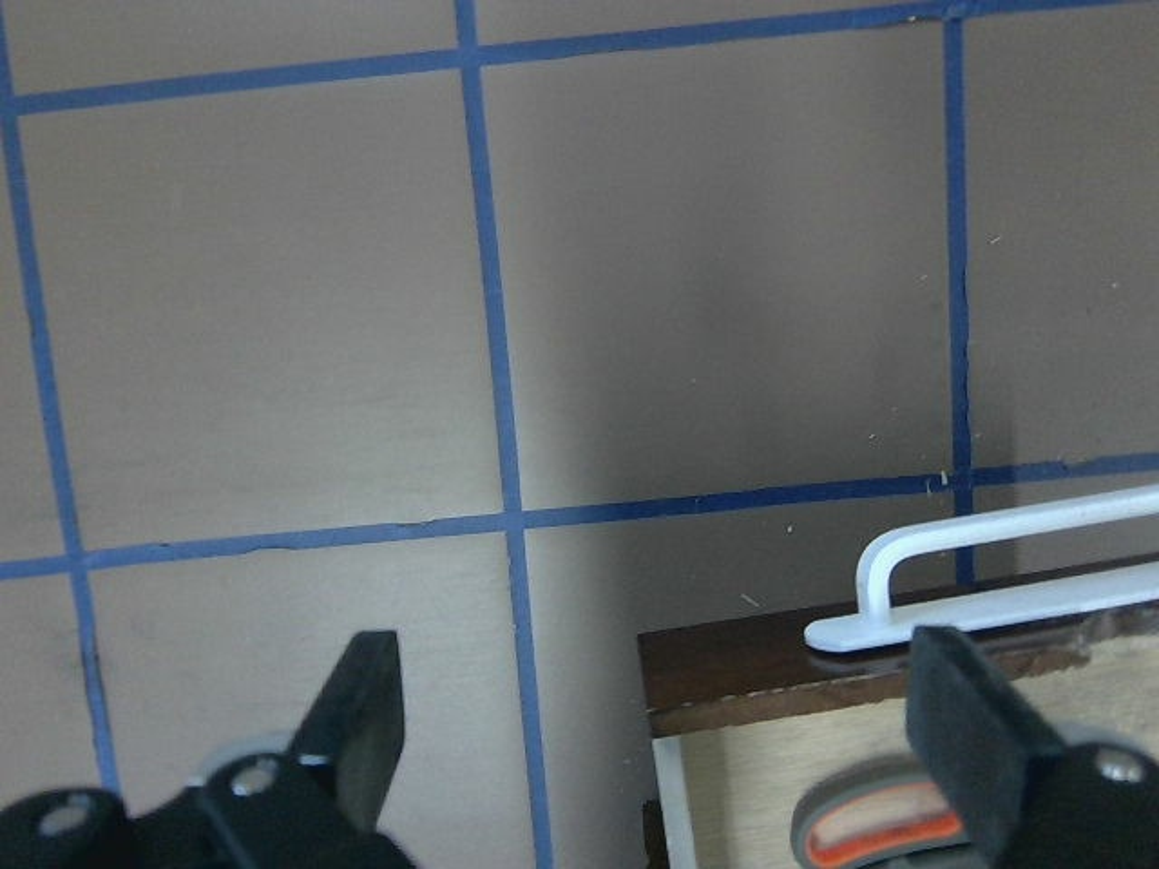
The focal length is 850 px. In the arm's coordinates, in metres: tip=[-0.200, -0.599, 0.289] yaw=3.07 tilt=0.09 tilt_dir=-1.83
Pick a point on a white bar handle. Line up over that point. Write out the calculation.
White bar handle: pixel (879, 625)
Where the gripper would land: (619, 440)
Gap right in the image ≈ 0.083 m
Gap up in the image ≈ -0.043 m
Image right, in the arm's axes = (cos(yaw), sin(yaw)) = (cos(3.07), sin(3.07)) = (-0.997, 0.072)
Image up, in the arm's axes = (-sin(yaw), cos(yaw)) = (-0.072, -0.997)
Move = gap right × image right + gap up × image up = 0.083 × (-0.997, 0.072) + (-0.043) × (-0.072, -0.997) = (-0.080, 0.049) m
Goal = tip + move = (-0.200, -0.599) + (-0.080, 0.049) = (-0.280, -0.550) m
Length of the move = √((-0.080)² + 0.049²) = 0.094 m
Lined up before moving (within 0.02 m)? 0.094 ≥ 0.02, so no
